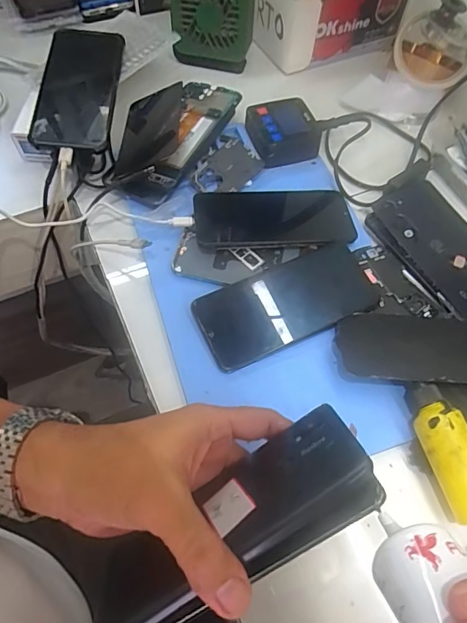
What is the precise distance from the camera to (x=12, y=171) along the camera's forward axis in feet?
1.62

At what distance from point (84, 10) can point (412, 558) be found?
27.67 inches

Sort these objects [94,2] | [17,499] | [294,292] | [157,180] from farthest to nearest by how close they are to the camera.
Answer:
[94,2]
[157,180]
[294,292]
[17,499]

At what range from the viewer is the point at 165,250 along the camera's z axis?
43.2 cm

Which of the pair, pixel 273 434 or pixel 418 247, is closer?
pixel 273 434

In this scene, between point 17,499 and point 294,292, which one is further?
point 294,292

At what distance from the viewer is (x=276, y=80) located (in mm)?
589

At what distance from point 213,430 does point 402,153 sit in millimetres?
402

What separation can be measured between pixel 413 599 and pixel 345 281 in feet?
0.93

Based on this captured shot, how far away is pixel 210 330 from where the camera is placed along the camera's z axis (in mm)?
384

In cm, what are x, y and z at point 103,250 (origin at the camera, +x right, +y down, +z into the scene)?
(-12.6, -5.9, 43.7)

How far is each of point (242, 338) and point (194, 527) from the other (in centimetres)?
19.0

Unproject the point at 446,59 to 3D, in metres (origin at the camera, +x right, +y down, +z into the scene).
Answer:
(0.247, -0.292, 0.521)

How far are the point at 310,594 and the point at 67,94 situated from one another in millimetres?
720

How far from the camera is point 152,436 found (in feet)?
0.82

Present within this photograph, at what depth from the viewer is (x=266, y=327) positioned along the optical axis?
0.39 metres

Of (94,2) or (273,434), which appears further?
(94,2)

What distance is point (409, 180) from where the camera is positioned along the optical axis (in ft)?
1.58

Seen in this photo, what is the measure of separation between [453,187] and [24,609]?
0.56 metres

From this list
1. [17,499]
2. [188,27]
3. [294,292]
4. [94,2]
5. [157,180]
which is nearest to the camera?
[17,499]

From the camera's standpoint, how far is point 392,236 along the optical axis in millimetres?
451

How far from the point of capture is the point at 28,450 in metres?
0.26

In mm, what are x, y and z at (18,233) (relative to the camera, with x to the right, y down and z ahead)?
(-225, -81, 472)
